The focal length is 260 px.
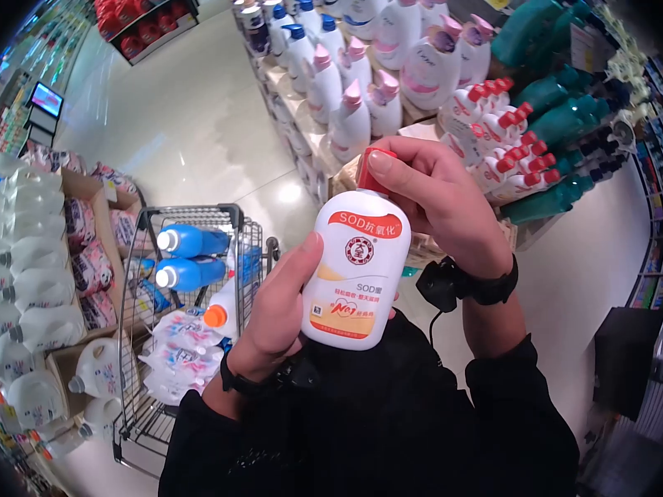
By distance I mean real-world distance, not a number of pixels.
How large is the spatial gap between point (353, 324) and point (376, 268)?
0.149 feet

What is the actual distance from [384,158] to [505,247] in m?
0.12

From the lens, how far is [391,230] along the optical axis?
16.5cm

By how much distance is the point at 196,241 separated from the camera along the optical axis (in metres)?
0.67

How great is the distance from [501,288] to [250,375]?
0.811ft

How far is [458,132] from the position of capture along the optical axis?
33.6cm

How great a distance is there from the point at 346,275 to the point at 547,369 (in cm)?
130.3

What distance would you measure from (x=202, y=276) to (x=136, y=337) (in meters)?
0.32

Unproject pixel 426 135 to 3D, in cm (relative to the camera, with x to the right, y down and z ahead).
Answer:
(19.7, -23.8, 46.7)

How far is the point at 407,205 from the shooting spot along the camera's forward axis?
0.18 metres

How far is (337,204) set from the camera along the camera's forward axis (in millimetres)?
171

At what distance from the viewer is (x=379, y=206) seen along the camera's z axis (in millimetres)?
166

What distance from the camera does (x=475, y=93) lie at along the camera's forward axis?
1.095ft

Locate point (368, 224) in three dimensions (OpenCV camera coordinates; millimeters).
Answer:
(24, -16, 165)

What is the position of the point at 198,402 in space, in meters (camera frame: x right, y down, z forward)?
(-0.178, 0.202, 0.259)

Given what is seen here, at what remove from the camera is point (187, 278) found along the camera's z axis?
65.9cm

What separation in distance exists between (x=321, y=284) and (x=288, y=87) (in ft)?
2.27

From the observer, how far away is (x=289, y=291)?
0.17 metres
